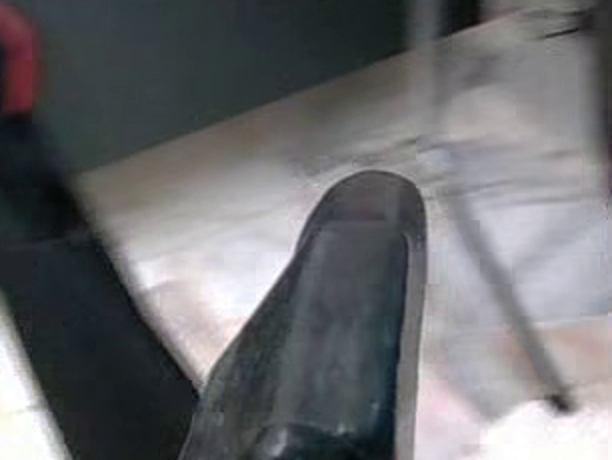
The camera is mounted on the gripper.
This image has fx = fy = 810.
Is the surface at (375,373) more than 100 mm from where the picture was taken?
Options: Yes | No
No

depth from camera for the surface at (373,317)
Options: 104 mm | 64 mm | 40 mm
64 mm

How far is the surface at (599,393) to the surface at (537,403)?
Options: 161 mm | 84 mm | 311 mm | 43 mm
84 mm

